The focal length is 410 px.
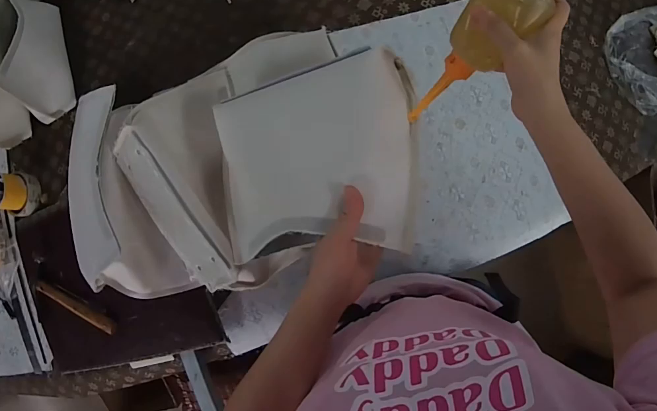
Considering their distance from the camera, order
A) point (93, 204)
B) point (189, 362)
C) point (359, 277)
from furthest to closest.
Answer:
1. point (189, 362)
2. point (93, 204)
3. point (359, 277)

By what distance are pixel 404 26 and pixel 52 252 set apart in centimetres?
76.8

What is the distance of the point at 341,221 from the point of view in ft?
1.23

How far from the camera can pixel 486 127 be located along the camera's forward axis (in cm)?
65.5

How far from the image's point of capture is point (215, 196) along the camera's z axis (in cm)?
56.4

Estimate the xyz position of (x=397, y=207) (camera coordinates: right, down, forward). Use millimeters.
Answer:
(67, 2, 396)

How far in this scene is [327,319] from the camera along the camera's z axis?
0.40 m

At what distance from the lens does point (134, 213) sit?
1.856 feet

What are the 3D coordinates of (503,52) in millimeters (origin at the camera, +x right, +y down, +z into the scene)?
(149, -127, 306)

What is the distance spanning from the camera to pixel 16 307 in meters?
0.65

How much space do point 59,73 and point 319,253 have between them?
62.3 cm

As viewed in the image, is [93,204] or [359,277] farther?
[93,204]

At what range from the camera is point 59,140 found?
66.6cm

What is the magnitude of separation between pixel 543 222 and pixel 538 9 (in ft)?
1.51

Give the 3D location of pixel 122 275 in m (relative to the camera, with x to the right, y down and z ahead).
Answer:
(-0.292, 0.106, 0.521)

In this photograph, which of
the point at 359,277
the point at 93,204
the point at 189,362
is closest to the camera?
the point at 359,277

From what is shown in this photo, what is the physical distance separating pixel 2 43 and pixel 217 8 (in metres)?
0.45

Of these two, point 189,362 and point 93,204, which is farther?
point 189,362

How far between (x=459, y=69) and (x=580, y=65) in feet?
1.62

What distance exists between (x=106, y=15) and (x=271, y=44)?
1.328ft

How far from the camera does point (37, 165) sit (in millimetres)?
661

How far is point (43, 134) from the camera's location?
664 millimetres
